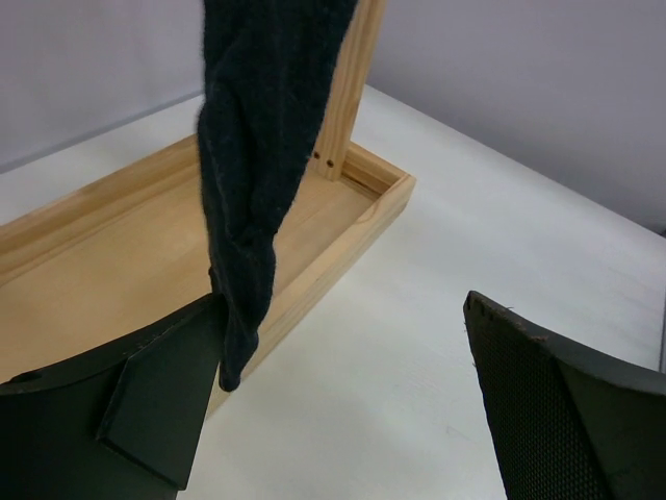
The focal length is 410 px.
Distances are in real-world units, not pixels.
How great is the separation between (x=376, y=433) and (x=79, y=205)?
0.34 meters

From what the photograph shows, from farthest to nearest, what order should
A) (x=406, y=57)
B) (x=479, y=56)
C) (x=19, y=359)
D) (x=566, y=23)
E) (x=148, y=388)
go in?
(x=406, y=57)
(x=479, y=56)
(x=566, y=23)
(x=19, y=359)
(x=148, y=388)

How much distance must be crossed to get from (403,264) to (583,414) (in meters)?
0.40

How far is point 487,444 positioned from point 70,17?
0.61 m

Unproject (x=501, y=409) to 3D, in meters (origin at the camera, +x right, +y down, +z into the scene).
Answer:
(0.046, 0.045, 0.114)

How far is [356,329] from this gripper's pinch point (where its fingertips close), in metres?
0.26

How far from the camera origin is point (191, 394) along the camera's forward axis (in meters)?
0.12

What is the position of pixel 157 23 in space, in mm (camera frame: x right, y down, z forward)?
(-243, -305, 540)

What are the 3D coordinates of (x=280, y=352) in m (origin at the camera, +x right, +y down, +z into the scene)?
(-0.053, 0.092, 0.369)

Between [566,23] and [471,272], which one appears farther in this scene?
[566,23]

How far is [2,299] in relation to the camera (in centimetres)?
34.5

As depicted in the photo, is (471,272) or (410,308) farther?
(471,272)

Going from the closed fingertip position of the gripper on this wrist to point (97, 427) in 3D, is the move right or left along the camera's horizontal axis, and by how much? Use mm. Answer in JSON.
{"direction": "left", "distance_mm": 46}

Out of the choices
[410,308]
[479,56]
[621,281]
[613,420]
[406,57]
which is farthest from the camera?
[406,57]

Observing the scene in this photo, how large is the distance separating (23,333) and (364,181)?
0.39 meters

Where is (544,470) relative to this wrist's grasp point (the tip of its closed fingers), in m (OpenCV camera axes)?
(0.045, 0.029, -0.061)

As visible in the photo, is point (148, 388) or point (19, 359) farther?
point (19, 359)

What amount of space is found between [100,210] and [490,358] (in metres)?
0.41

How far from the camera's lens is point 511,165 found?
66.5cm

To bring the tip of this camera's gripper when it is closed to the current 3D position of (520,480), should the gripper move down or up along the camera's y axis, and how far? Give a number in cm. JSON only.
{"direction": "down", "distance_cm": 3.9}

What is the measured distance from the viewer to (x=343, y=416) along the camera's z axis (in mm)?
342

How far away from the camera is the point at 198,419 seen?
0.404 feet

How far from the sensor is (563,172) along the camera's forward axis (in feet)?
2.25

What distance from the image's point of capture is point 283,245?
450 mm

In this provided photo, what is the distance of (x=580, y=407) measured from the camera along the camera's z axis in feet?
0.25

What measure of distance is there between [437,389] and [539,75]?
1.721ft

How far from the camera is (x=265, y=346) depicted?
346mm
